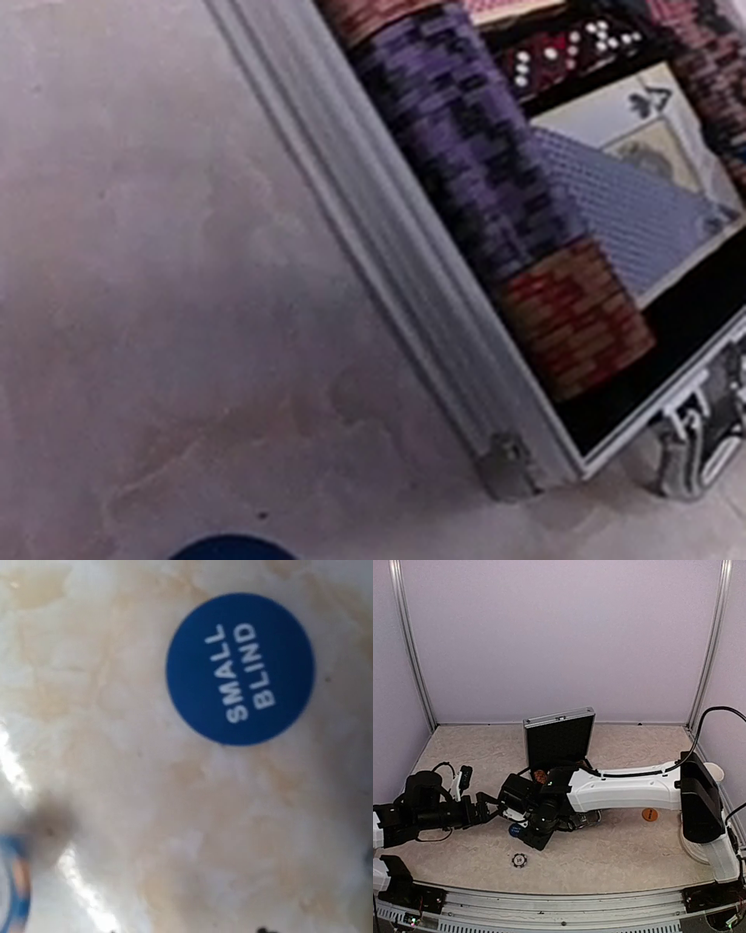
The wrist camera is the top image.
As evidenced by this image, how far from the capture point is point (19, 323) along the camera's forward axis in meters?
0.209

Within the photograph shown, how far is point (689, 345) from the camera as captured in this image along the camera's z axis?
0.912ft

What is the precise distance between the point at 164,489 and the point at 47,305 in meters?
0.047

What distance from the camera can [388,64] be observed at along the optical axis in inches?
9.82

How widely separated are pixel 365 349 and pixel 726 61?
7.02 inches

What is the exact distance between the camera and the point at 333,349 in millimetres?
253

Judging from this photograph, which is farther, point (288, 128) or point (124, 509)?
point (288, 128)

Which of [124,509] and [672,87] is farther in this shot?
[672,87]

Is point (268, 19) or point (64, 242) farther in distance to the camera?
point (268, 19)

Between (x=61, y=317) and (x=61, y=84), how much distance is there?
0.189 ft

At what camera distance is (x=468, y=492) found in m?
0.259

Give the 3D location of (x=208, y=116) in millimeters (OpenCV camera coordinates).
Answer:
(-43, -41, 255)

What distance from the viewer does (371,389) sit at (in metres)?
0.254

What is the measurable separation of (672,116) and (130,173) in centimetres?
18.6

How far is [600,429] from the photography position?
0.247m

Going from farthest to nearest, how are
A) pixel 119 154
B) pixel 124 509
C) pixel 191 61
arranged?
pixel 191 61 → pixel 119 154 → pixel 124 509

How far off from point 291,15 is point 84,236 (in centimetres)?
7.3

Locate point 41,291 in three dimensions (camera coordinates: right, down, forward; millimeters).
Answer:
(-73, 2, 214)

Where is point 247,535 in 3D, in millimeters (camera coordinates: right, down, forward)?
(-28, 55, 217)

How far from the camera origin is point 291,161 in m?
0.265

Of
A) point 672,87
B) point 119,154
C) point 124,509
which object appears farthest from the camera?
point 672,87

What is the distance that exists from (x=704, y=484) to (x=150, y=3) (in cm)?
21.5

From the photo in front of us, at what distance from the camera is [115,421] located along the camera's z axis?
21.3cm
